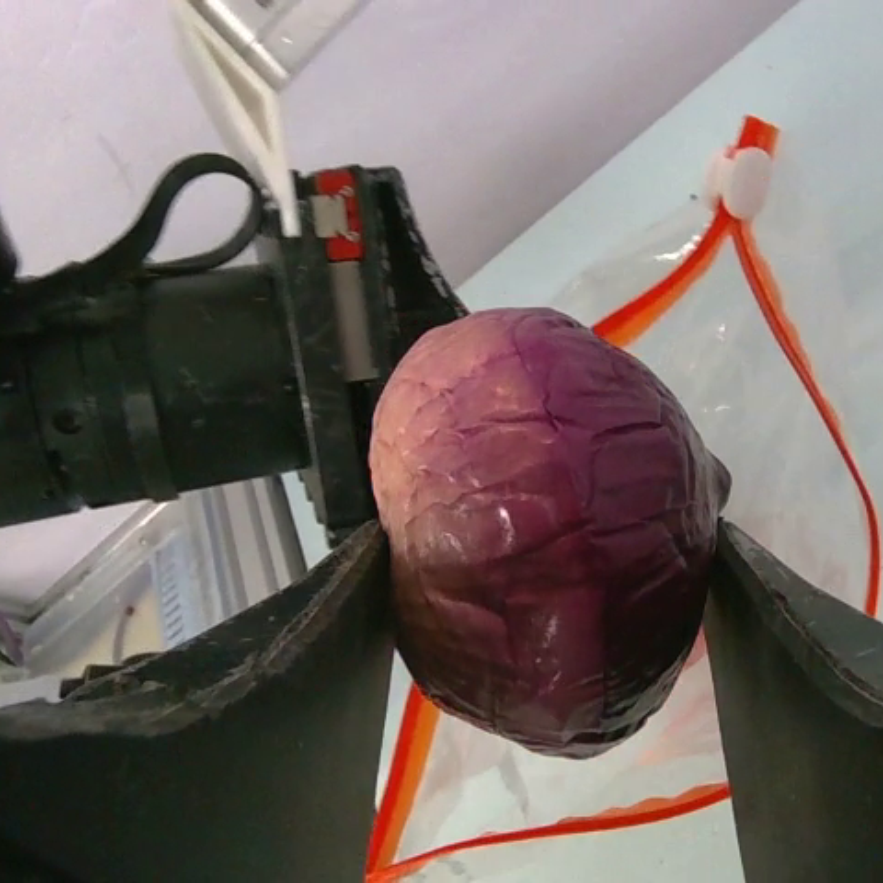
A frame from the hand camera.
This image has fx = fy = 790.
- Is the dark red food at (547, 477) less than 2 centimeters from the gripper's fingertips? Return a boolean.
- false
